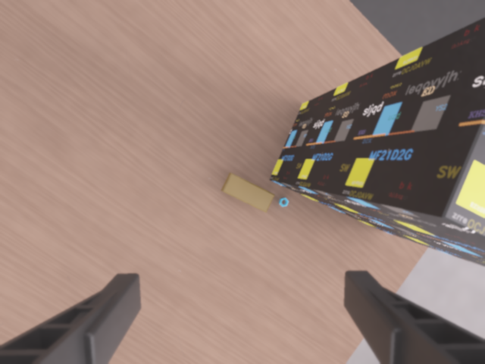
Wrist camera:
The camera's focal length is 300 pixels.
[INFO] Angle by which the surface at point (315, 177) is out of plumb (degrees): 0°
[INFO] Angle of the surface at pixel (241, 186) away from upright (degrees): 90°
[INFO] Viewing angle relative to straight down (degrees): 12°
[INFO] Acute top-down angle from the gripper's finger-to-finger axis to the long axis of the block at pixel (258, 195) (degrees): 27°
